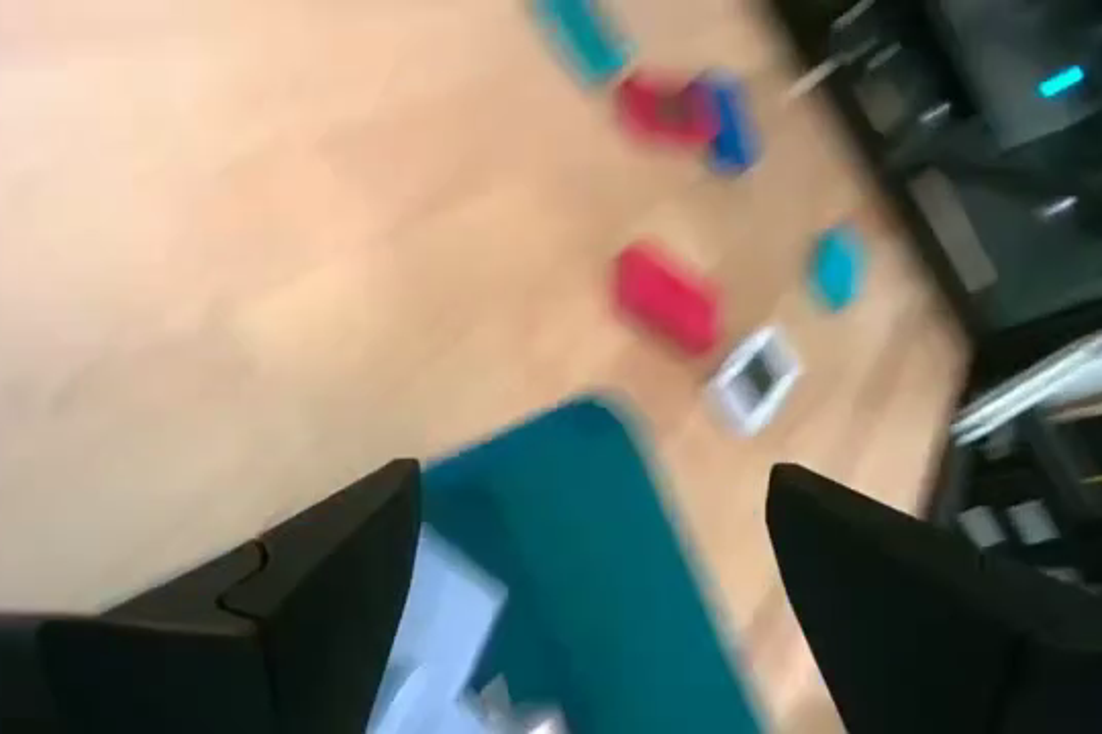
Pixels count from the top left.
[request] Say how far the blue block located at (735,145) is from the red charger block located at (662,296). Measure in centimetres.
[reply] 16.5cm.
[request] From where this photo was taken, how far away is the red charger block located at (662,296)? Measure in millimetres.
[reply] 328mm.
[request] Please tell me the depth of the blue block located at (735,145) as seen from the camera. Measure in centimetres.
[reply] 42.9cm.
